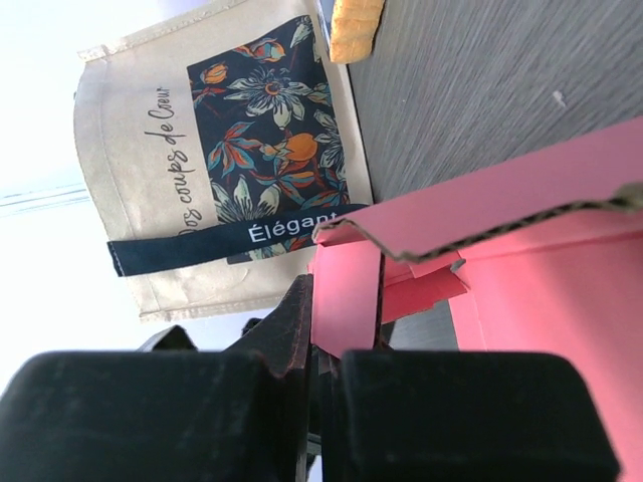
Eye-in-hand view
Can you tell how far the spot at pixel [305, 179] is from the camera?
That's 38.7 cm.
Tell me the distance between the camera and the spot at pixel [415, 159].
About 25.6 cm.
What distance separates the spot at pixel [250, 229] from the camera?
Its depth is about 36.9 cm.
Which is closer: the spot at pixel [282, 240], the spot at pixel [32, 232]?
Looks like the spot at pixel [282, 240].
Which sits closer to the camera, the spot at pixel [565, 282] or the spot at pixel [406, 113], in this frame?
Looks like the spot at pixel [565, 282].
